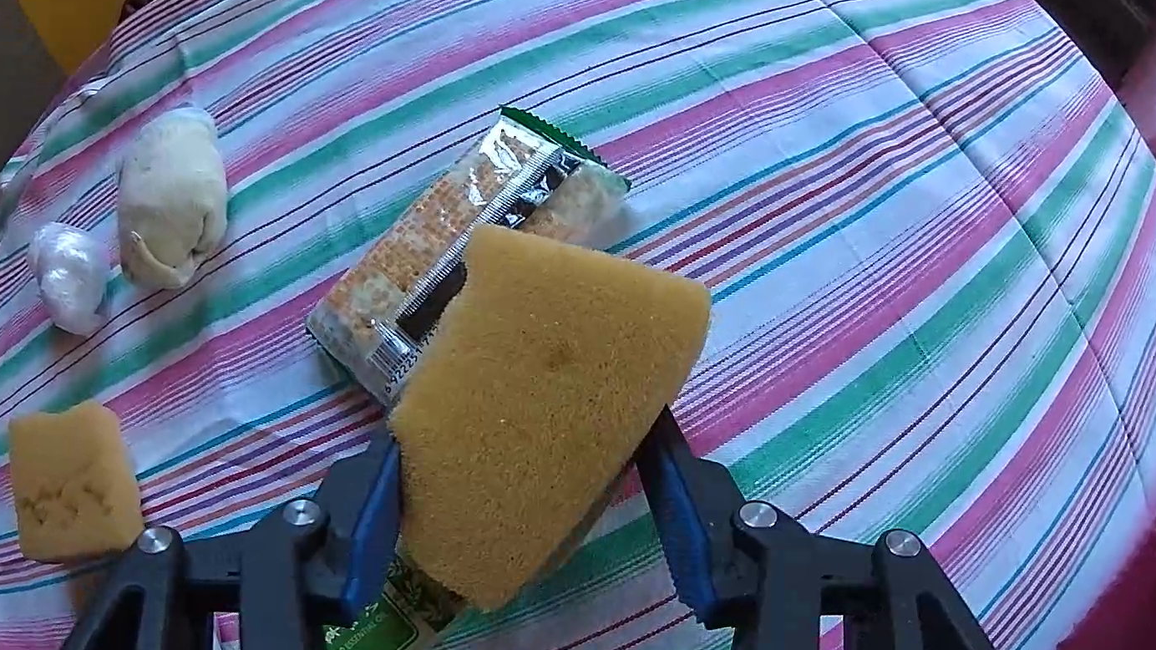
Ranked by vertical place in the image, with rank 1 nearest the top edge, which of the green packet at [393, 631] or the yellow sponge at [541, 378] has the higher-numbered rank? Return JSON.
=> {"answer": "the green packet"}
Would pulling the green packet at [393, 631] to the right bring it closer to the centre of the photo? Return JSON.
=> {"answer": "yes"}
